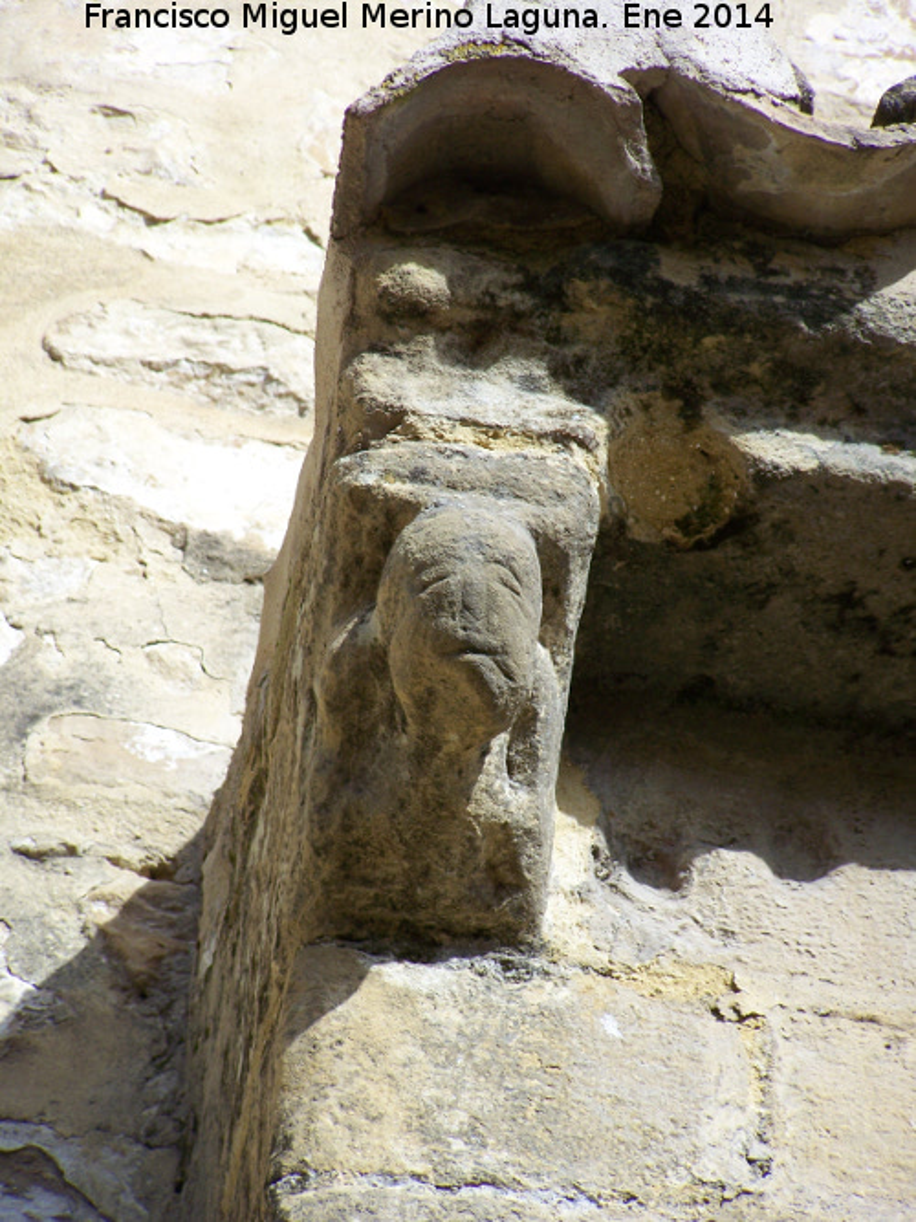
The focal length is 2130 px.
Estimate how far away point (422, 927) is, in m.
1.39
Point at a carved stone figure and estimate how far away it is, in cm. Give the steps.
Location: (440, 739)
Endpoints: (414, 929), (469, 501)
Size in the image = √((469 - 414)² + (929 - 501)²) = 432 px
Real size ≈ 28.0 cm
Distance from the camera = focal length × real size / size in the image = 2130 × 28.0 / 432 = 138.1 cm
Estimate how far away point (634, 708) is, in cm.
161.0
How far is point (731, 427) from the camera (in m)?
1.52
